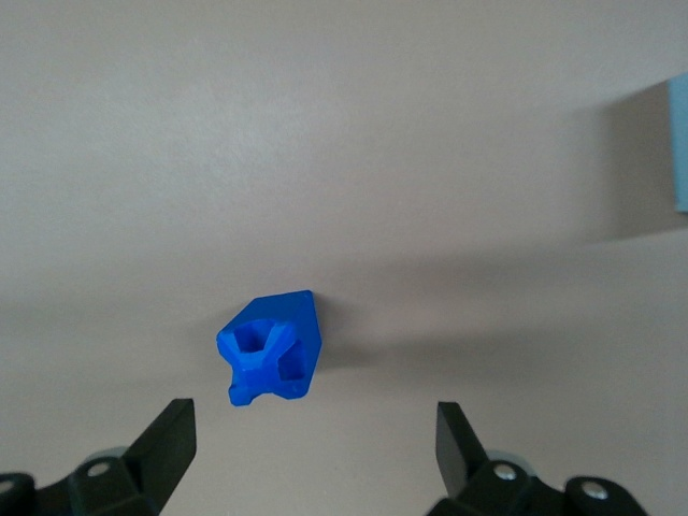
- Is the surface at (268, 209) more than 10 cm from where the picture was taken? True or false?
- True
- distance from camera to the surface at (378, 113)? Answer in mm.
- 291 mm
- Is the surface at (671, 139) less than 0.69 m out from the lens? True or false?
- True
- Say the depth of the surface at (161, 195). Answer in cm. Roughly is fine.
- 31 cm
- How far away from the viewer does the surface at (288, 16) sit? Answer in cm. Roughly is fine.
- 28 cm
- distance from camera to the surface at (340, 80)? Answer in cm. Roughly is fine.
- 29 cm
